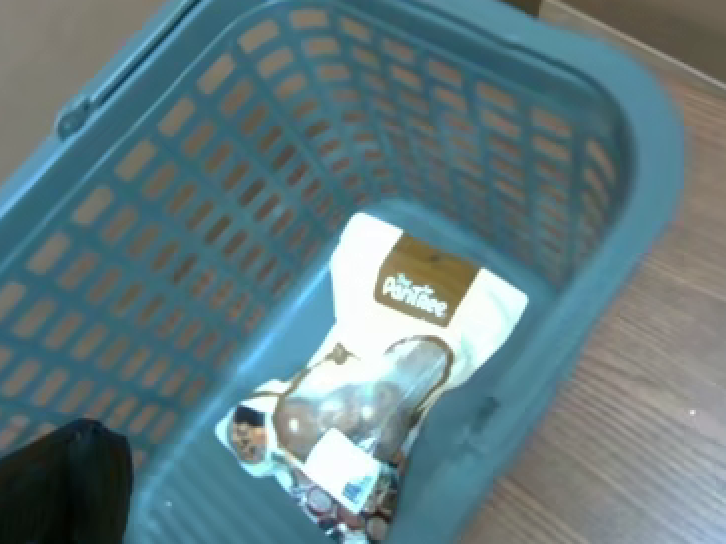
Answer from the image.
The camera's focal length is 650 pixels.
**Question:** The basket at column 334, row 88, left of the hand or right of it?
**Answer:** left

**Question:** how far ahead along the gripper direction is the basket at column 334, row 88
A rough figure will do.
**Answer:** 15 in

